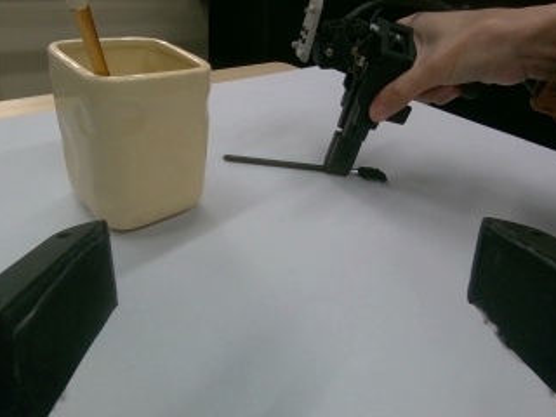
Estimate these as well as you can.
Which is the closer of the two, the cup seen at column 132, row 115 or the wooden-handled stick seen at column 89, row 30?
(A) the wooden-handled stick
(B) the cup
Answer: A
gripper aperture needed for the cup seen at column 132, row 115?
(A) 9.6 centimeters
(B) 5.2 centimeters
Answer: A
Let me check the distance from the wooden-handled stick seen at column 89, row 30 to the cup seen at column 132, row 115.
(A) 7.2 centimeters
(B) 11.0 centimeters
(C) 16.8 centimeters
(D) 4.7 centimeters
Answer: D
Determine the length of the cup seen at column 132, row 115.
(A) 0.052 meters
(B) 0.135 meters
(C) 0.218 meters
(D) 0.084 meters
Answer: B
